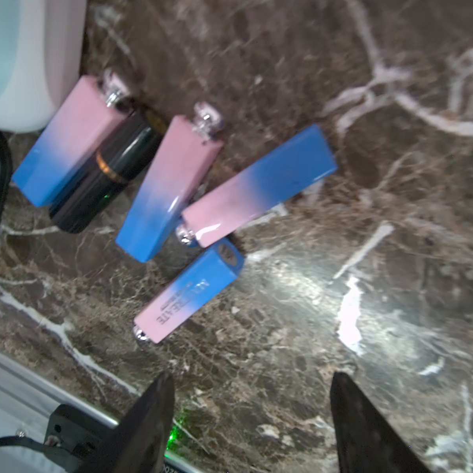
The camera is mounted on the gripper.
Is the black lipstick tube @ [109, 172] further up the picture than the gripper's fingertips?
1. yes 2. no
1
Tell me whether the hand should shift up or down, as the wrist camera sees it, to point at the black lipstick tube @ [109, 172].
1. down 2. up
2
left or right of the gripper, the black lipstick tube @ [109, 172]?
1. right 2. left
2
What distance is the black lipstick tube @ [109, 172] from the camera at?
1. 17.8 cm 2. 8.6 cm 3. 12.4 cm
3
